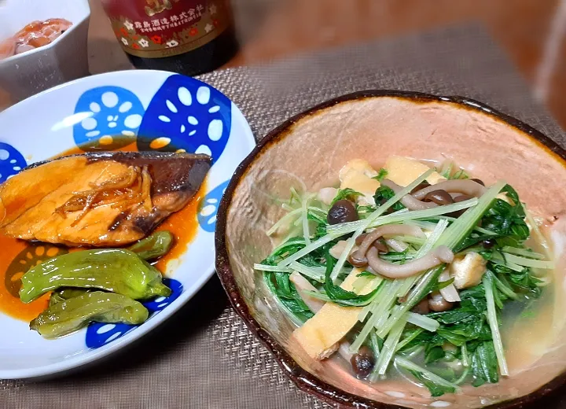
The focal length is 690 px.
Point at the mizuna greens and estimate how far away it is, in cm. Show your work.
Position in the image: (420, 298)
Edge pixels: (255, 267), (545, 279)
Size in the image = sqrt((545 - 255)**2 + (279 - 267)**2) = 290 px
Real size ~ 12.6 cm
Depth = focal length * real size / size in the image = 690 * 12.6 / 290 = 30.0 cm
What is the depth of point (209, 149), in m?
0.419
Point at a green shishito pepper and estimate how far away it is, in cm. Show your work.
Position in the image: (95, 275)
Edge pixels: (23, 275), (159, 275)
Size in the image = 159 - 23 = 136 px
Real size ~ 7.0 cm
Depth = focal length * real size / size in the image = 690 * 7.0 / 136 = 35.5 cm
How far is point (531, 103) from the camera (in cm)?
46.0
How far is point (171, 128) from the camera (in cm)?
44.3
